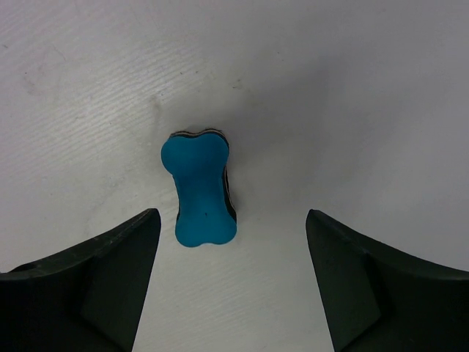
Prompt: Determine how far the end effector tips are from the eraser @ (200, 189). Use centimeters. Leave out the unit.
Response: 2.6

